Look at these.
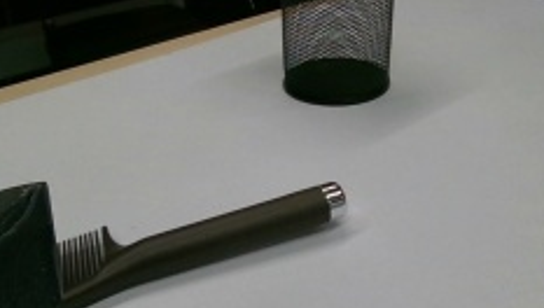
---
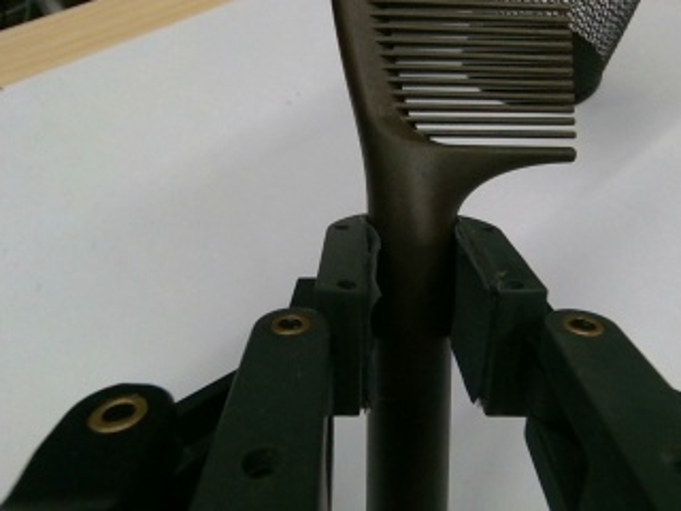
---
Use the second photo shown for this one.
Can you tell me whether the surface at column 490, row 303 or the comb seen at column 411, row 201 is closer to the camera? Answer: surface at column 490, row 303
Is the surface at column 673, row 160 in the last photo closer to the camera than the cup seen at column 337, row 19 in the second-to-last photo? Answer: Yes.
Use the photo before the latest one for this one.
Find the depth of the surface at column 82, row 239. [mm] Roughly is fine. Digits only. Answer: 247
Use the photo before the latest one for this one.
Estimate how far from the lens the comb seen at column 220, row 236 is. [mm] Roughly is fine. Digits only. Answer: 232
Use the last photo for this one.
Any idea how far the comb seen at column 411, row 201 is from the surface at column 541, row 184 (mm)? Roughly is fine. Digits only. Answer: 153
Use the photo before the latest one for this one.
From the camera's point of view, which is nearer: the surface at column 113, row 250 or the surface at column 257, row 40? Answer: surface at column 113, row 250
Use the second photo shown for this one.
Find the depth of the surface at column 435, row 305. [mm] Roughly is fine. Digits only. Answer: 98
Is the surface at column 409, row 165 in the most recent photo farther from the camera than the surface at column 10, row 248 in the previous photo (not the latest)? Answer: Yes.
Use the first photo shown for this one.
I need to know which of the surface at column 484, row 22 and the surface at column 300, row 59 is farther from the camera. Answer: surface at column 484, row 22
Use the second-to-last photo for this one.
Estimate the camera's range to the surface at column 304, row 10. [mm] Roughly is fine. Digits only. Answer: 354
